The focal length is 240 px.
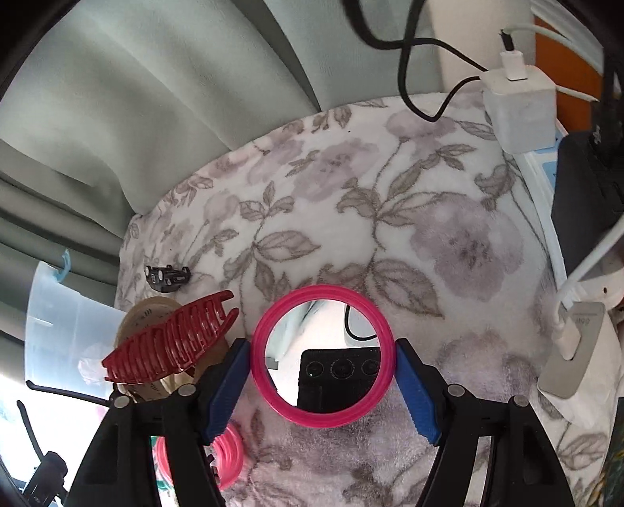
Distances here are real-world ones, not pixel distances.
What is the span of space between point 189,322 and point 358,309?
0.311 ft

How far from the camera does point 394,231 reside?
0.148 metres

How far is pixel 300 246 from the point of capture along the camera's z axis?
7.03 inches

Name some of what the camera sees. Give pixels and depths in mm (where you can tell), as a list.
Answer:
- pink round mirror (322, 356)
- floral bedcover (354, 203): 171 mm

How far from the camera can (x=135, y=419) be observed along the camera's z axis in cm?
5.1

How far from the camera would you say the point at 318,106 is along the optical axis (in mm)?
214

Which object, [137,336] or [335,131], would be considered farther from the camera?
[335,131]

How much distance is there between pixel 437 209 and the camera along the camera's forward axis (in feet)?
0.460

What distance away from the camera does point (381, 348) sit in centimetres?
10.4

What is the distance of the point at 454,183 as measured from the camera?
0.141 m

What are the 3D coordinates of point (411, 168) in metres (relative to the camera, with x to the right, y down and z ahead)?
(0.072, -0.063, 0.161)

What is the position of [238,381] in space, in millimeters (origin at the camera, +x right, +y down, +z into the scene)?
(-32, 54, 90)

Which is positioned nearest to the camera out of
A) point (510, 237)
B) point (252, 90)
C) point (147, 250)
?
point (510, 237)

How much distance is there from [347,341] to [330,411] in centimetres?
3.5

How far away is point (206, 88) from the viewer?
0.547ft

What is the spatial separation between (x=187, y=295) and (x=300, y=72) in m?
0.239

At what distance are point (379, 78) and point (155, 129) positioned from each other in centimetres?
25.2

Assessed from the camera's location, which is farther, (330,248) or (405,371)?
(330,248)
